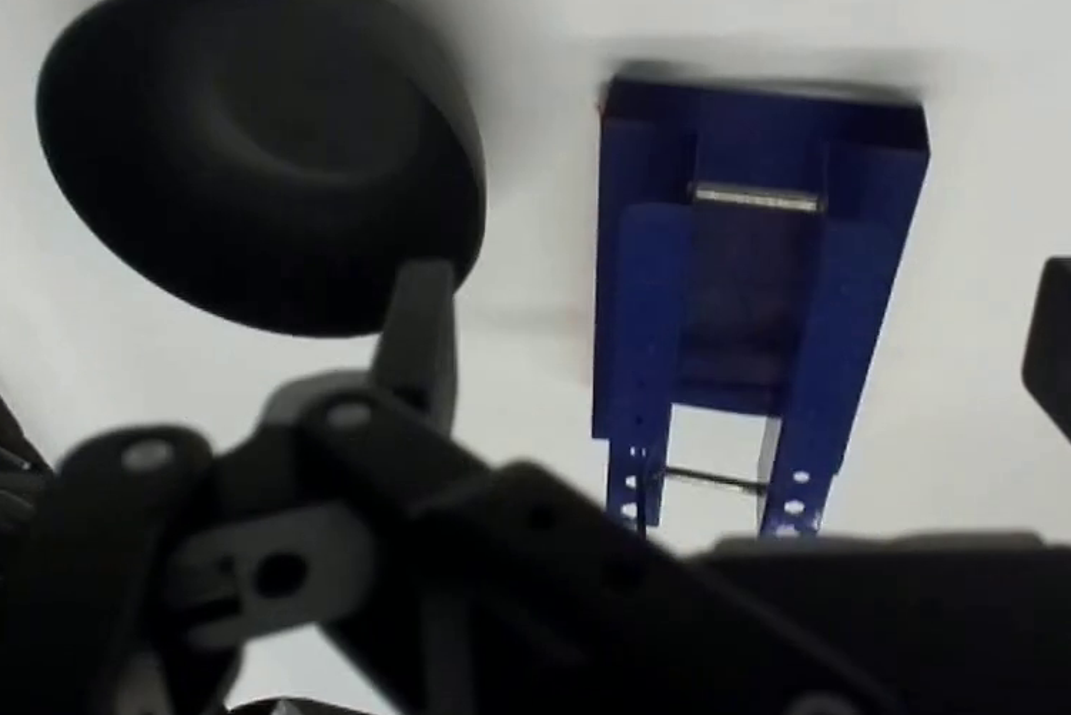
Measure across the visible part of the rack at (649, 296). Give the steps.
Physical size ≈ 11.9 cm
Edges: (595, 294), (887, 306)
Size in the image = √((887 - 595)² + (306 - 294)²) = 292 px
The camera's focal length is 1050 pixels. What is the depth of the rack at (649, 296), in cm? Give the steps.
Distance from the camera = focal length · physical size / size in the image = 1050 · 11.9 / 292 = 42.8 cm
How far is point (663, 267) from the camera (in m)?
0.426
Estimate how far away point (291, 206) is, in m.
0.470
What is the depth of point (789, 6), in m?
0.387
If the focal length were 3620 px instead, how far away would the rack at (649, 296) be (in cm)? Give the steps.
Distance from the camera = focal length · physical size / size in the image = 3620 · 11.9 / 292 = 147.5 cm
